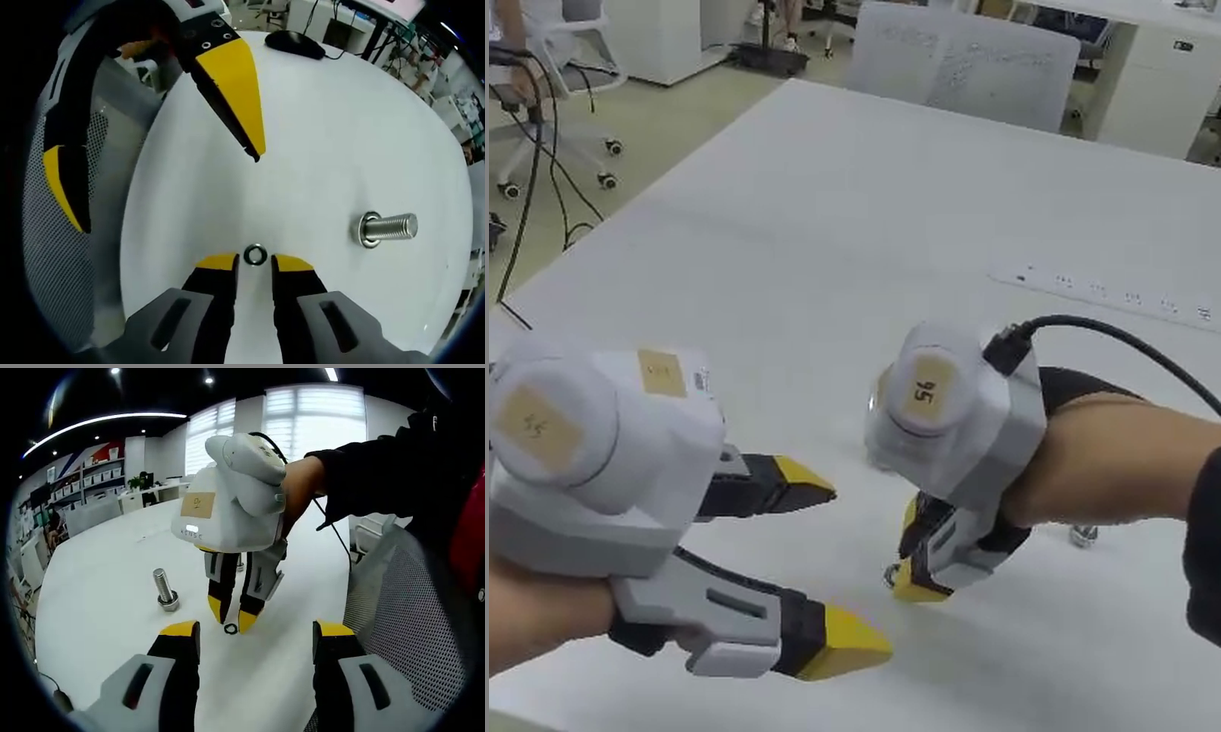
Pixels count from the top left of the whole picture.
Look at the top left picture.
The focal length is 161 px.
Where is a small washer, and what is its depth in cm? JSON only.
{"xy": [255, 255], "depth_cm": 12.3}
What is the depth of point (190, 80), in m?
0.180
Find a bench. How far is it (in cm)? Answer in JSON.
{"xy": [341, 136], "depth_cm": 15.4}
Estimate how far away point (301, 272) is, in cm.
7.6
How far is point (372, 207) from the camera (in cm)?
13.2
